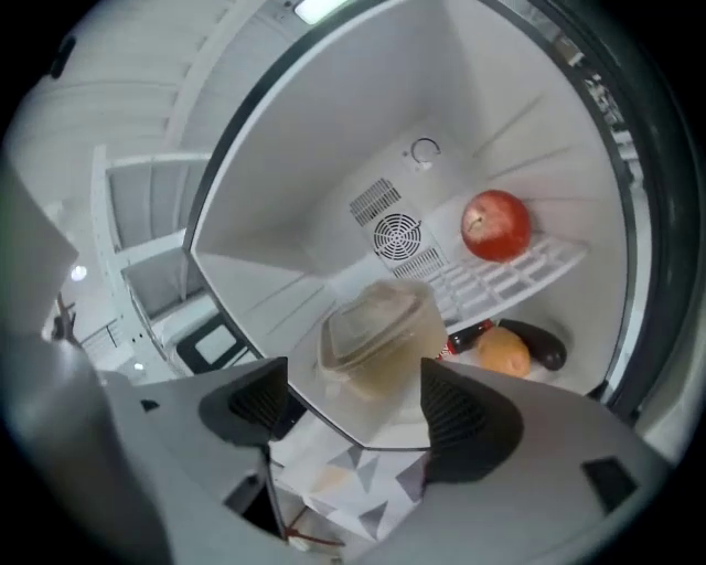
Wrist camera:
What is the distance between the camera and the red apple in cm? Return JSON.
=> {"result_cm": 13.2}
